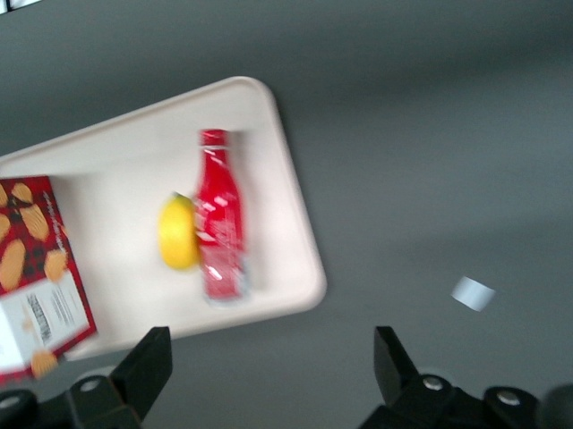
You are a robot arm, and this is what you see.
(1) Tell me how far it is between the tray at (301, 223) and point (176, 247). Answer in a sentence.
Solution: The actual distance between the tray at (301, 223) and point (176, 247) is close to 5.4 inches.
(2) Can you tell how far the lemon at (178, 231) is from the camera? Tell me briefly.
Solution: The depth of the lemon at (178, 231) is 14.2 inches.
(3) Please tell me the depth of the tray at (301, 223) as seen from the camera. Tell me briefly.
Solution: The tray at (301, 223) is at a depth of 15.5 inches.
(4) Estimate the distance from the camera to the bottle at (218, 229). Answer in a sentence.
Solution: From the lens, the bottle at (218, 229) is about 14.1 inches away.
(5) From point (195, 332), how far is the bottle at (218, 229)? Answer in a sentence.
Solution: Measured point to point, point (195, 332) and the bottle at (218, 229) are 6.1 inches apart.
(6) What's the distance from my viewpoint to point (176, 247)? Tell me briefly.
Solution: The camera is separated from point (176, 247) by 14.3 inches.
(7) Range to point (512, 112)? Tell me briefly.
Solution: The picture puts point (512, 112) at a depth of 14.2 inches.
